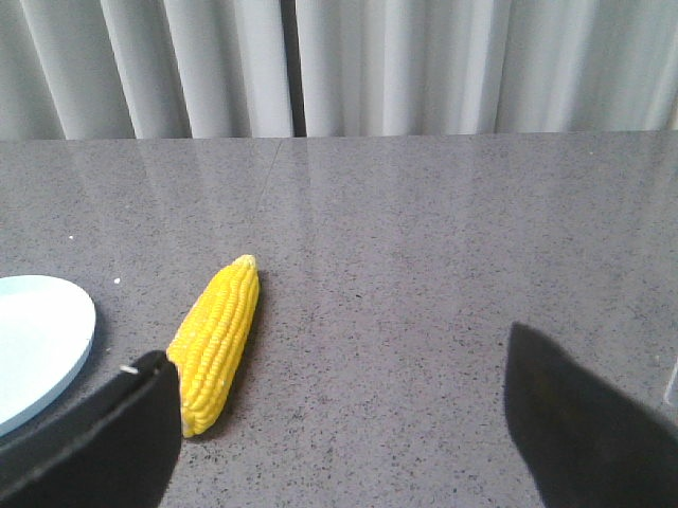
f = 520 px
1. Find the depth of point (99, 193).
Around 64.4 cm
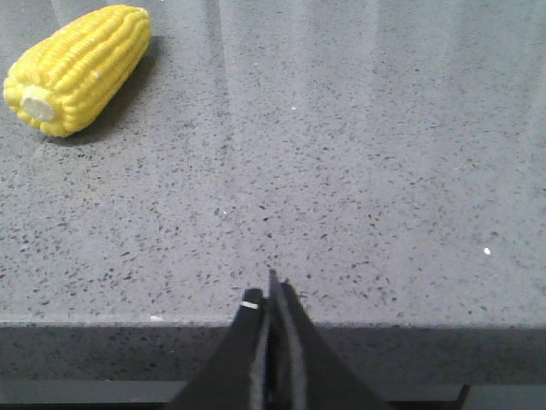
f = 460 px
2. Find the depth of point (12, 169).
Around 24.7 cm
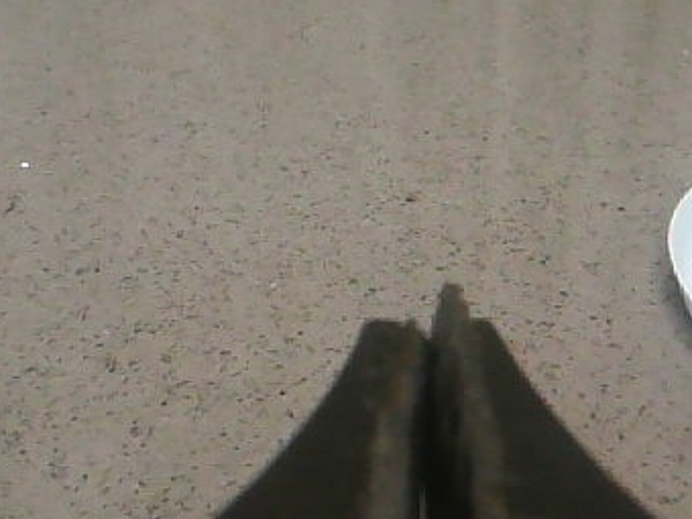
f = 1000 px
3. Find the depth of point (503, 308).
Around 39.6 cm
